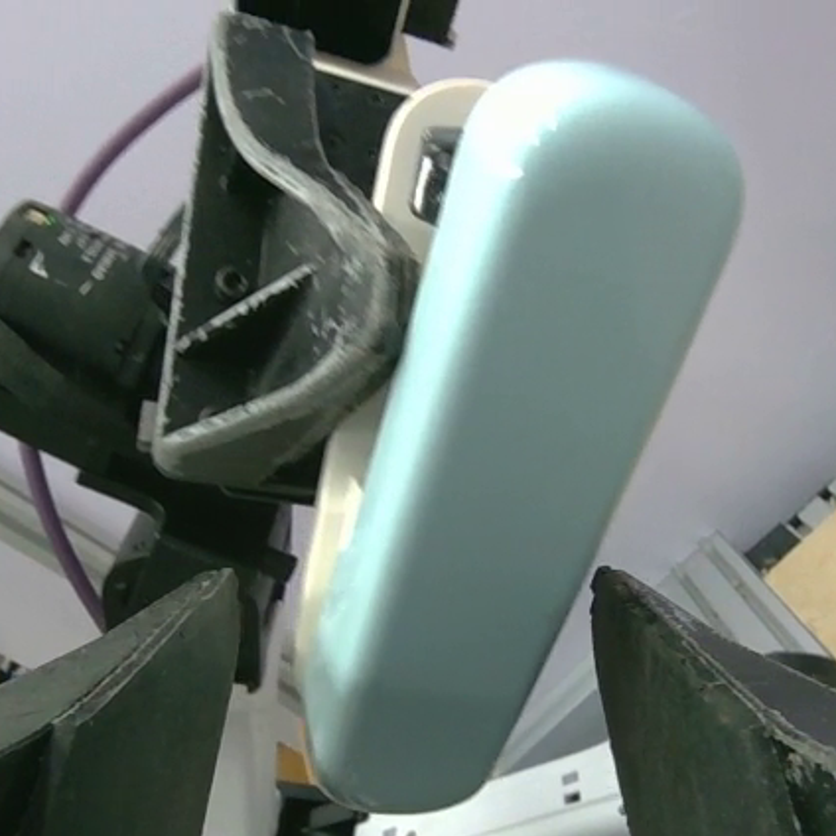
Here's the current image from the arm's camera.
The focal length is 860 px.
The pale teal oblong case: how wide? (Unit: inches) Just the number.
=> 1.2
Tell me how long the pale teal oblong case is, end to end. (Unit: inches) Just the number.
=> 3.9
What's the distance to the pale teal oblong case from the camera position? (Unit: inches) Just the number.
=> 3.4
